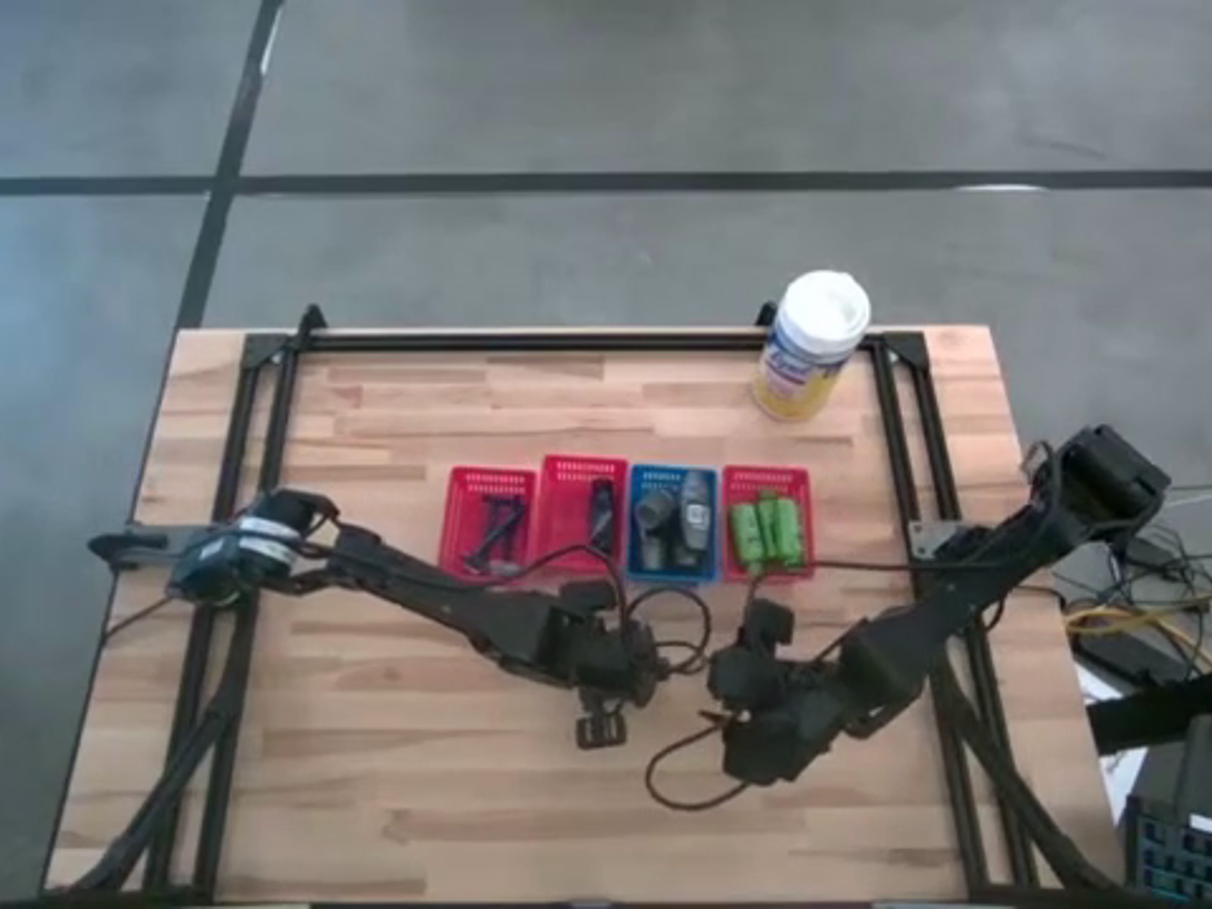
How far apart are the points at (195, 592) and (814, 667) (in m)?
0.673
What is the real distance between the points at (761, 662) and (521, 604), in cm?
25.3
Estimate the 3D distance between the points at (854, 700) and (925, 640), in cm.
8.5
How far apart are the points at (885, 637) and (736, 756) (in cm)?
20.9
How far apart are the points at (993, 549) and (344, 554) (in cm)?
54.6
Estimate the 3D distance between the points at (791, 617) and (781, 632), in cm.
2.4
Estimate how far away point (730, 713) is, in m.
0.782
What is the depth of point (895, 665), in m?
0.700
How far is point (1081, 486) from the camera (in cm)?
68.6
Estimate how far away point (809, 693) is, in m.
0.740
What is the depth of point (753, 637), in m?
0.865
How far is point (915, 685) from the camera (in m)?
0.692
